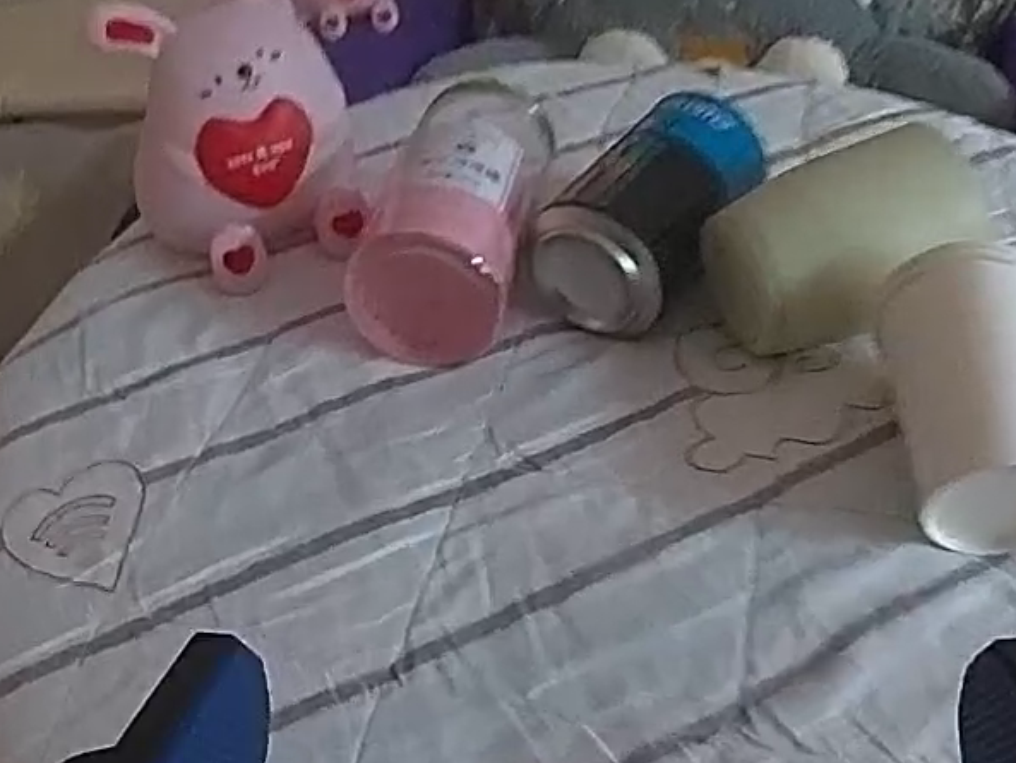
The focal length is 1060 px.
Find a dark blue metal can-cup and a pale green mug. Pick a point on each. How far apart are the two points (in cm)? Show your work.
Dark blue metal can-cup: at (657, 206), depth ~ 42.1 cm
Pale green mug: at (845, 232), depth ~ 39.1 cm
Offset in the image plane ~ 7.1 cm
Depth offset = 42.1 - 39.1 = 3.0 cm
Distance = sqrt(offset in the image plane**2 + depth offset**2) = sqrt(7.1**2 + 3.0**2) = 7.7 cm
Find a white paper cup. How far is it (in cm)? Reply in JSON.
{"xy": [982, 386], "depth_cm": 32.9}
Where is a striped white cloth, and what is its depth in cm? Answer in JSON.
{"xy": [460, 678], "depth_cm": 31.9}
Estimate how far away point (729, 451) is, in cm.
38.7
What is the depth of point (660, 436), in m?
0.394
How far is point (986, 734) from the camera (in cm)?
10.7
